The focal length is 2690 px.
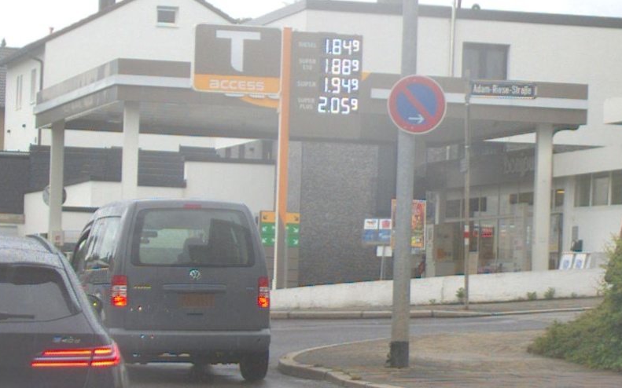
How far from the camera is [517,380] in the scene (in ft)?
84.2

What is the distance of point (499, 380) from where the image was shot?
25772mm

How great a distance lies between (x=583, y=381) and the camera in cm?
2533

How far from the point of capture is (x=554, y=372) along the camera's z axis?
27083 mm

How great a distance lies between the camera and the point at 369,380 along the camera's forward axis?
86.8ft
